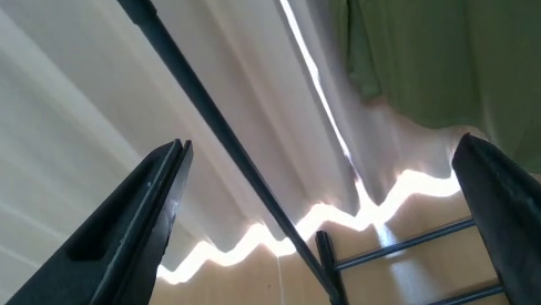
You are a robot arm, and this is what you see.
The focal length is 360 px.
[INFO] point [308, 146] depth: 84.9 centimeters
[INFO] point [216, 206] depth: 98.6 centimeters
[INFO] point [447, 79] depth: 48.8 centimeters
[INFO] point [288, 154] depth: 90.9 centimeters
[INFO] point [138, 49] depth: 68.4 centimeters
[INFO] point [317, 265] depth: 72.6 centimeters
